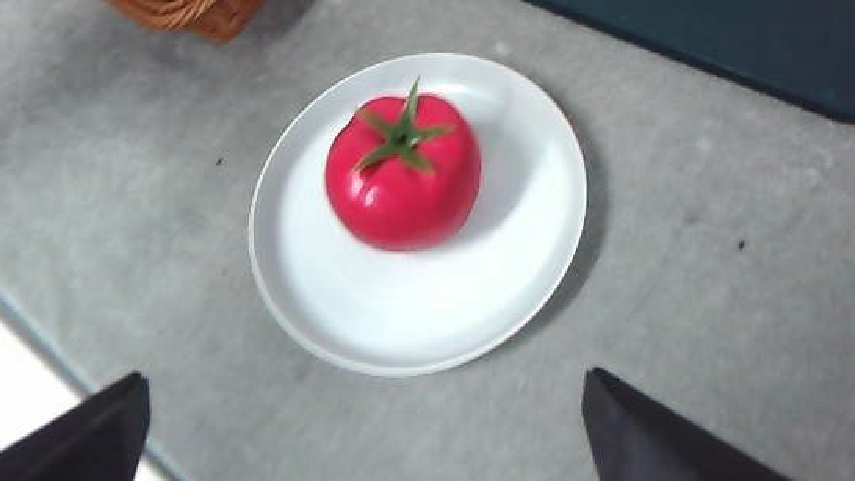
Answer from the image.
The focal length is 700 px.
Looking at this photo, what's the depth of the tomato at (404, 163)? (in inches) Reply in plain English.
Depth: 13.2 inches.
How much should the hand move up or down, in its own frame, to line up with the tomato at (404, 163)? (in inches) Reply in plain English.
It's 0.9 inches down.
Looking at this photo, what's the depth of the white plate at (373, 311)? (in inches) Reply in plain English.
Depth: 14.8 inches.
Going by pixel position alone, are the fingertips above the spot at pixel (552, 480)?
Yes.
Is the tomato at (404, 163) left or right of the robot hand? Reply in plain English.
Easy: right.
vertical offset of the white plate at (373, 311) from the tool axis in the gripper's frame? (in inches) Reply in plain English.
It's 4.3 inches down in the gripper's frame.
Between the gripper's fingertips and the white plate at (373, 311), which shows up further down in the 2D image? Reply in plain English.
In the 2D image, the gripper's fingertips appear further down.
